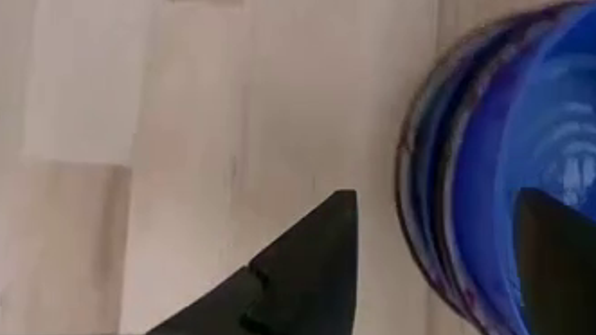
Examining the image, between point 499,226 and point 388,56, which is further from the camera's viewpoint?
point 388,56

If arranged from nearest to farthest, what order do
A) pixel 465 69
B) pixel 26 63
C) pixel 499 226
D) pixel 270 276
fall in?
pixel 270 276
pixel 499 226
pixel 465 69
pixel 26 63

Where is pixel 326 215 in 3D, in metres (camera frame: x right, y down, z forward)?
(0.005, 0.007, 0.092)

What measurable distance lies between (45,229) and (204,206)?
6.1 cm

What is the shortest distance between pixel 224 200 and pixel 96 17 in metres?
0.092

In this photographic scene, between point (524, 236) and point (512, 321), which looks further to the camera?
point (512, 321)

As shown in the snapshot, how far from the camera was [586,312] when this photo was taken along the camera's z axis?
7.1 centimetres

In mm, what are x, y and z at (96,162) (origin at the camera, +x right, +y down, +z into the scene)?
(-80, -3, 249)

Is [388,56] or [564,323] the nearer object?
[564,323]

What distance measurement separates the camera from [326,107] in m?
0.249

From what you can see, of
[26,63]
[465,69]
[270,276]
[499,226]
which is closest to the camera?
[270,276]

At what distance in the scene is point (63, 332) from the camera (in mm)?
251

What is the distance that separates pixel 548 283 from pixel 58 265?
21.3 centimetres

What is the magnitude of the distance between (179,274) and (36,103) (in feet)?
0.293

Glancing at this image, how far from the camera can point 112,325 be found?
0.824ft

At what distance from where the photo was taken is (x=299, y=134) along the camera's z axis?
0.249 metres

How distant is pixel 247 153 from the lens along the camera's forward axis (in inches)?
9.83

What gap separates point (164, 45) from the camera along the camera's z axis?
24.8cm

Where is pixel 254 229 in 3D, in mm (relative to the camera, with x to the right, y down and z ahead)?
(-17, 25, 250)

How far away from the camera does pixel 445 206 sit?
156 millimetres

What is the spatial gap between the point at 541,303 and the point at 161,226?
0.615ft

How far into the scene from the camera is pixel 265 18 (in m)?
0.248

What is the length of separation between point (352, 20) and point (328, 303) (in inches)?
7.52
